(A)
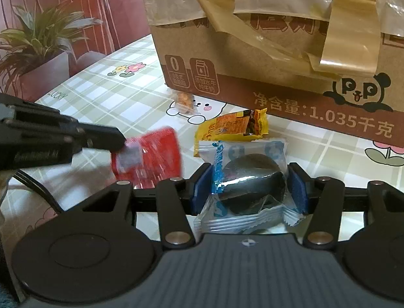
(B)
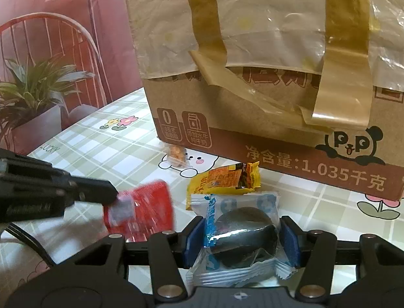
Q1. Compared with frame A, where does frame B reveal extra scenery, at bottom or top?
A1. top

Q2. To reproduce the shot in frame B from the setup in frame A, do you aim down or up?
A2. up

